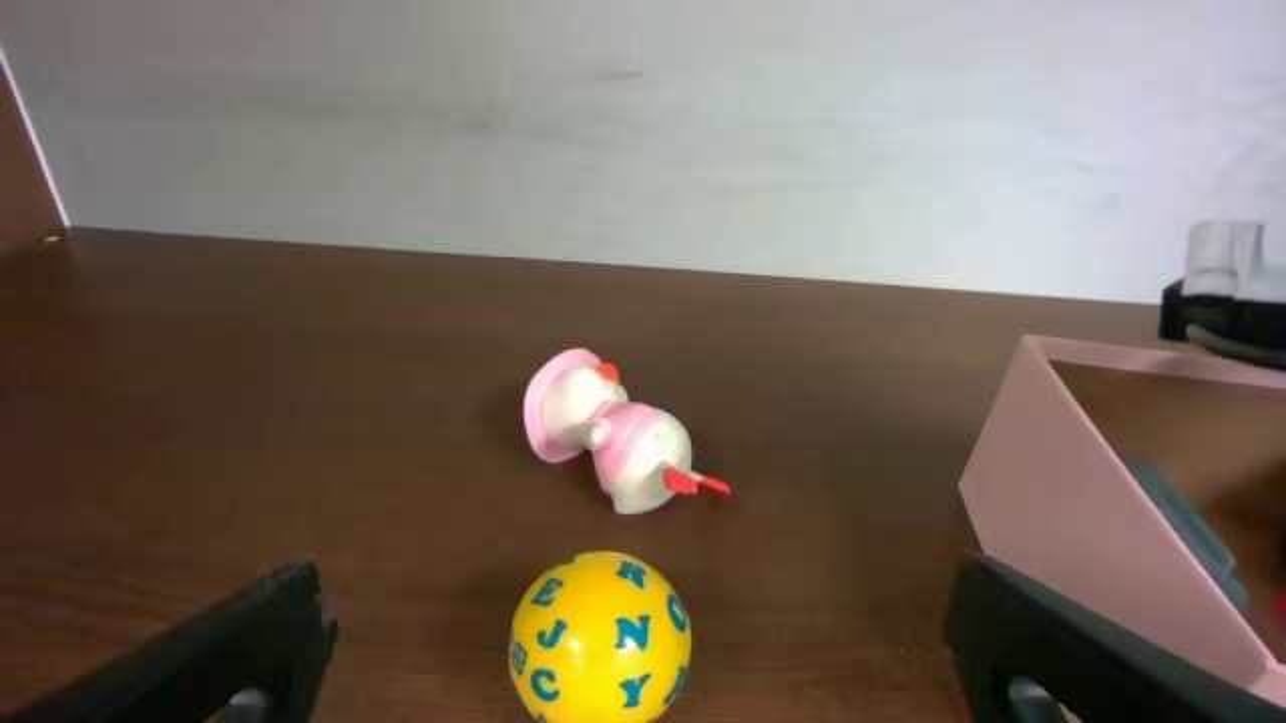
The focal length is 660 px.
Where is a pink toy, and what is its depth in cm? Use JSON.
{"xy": [583, 414], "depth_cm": 35.0}
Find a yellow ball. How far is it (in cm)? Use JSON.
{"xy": [599, 639], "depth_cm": 22.2}
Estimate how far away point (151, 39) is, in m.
0.53
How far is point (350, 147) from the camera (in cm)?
56.8
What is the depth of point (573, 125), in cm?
55.8
